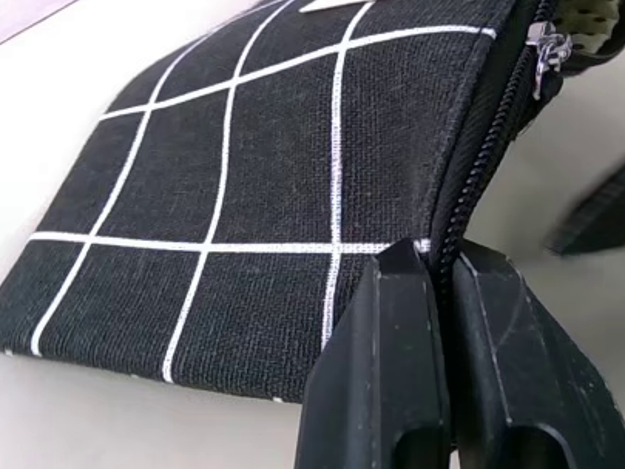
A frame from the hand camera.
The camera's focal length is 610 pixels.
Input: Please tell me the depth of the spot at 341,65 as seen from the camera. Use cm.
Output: Depth: 13.6 cm.
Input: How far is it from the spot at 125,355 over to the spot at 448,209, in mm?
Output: They're about 85 mm apart.
